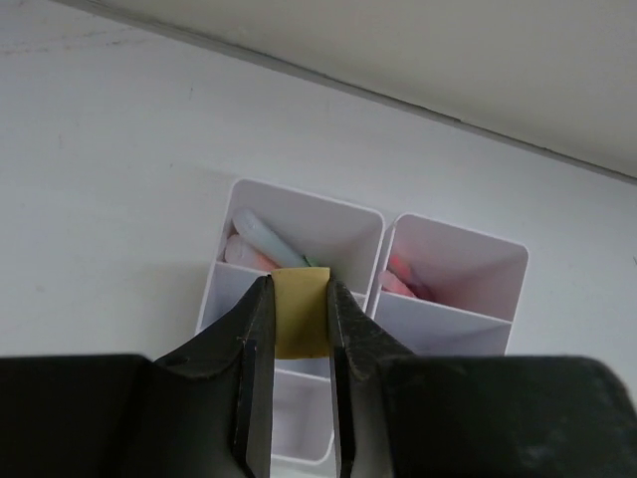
**Question:** Find the depth of the spot at pixel (137,127). Report lengths in centimeters.
**Answer:** 37.6

**Question:** Estimate depth: the spot at pixel (259,81). Report lengths in centimeters.
**Answer:** 43.3

**Question:** How far off is the spot at pixel (420,207) from whoever took this picture (centimeters)?
**Answer:** 41.4

**Question:** Does the camera see the spot at pixel (371,201) from a shorter distance than the spot at pixel (280,263)?
**Answer:** no

**Question:** Distance of the spot at pixel (429,463) from the lens (centimeters)?
**Answer:** 3.2

**Question:** How far off is the spot at pixel (138,315) from whoever took this picture (centimeters)?
**Answer:** 31.0

